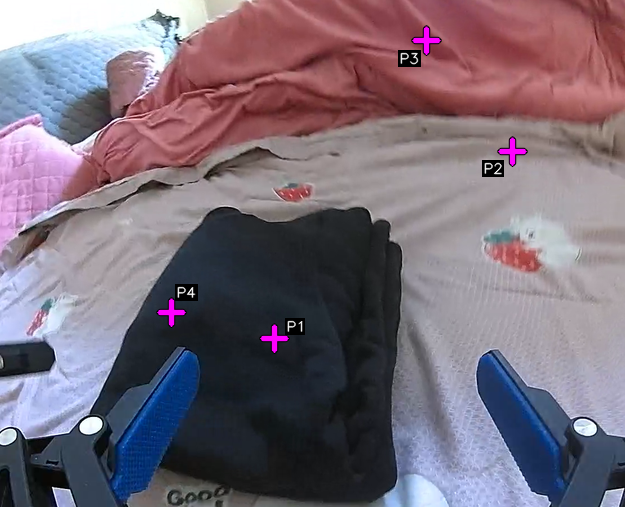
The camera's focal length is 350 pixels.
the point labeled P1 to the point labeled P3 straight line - 601 mm
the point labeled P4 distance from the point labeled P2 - 486 mm
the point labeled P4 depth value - 226 mm
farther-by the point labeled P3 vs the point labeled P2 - 95 mm
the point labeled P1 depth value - 208 mm
